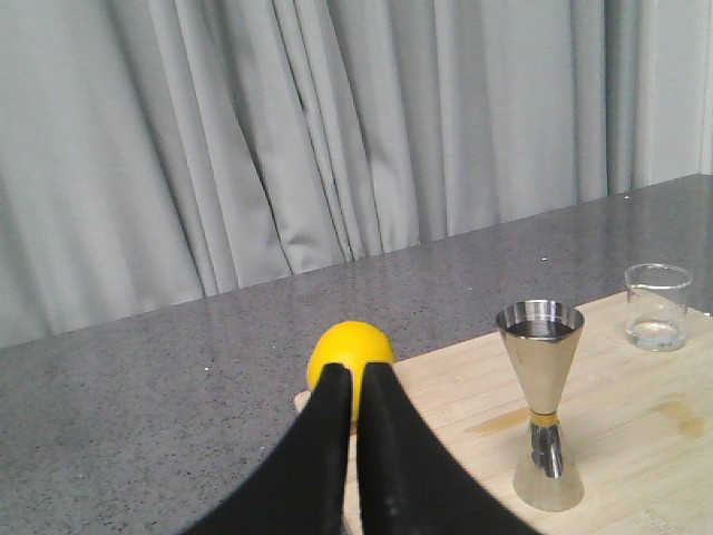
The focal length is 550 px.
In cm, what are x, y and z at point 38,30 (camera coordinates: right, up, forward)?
(-35.2, 23.7, 61.2)

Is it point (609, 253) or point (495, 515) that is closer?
point (495, 515)

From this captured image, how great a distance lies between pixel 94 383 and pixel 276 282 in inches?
10.62

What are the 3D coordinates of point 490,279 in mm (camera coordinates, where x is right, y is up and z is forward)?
(167, -43, 686)

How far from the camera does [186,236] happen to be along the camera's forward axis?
29.25 inches

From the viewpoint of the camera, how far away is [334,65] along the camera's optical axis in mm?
726

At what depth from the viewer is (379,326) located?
0.609 meters

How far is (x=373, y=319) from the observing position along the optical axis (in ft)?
2.050

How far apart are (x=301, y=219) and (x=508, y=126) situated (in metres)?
0.363

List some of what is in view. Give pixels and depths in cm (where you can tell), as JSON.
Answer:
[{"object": "beaker", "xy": [656, 307]}, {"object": "jigger", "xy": [543, 400], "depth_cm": 30.9}]

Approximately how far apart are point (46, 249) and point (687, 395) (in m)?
0.700

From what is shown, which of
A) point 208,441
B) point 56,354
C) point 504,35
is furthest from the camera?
point 504,35

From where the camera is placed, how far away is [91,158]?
65.8 centimetres

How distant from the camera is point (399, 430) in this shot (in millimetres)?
86

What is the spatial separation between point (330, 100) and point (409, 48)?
147 millimetres

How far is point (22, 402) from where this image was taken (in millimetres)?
557

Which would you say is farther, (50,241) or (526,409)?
(50,241)

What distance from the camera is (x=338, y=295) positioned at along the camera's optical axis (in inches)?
27.55
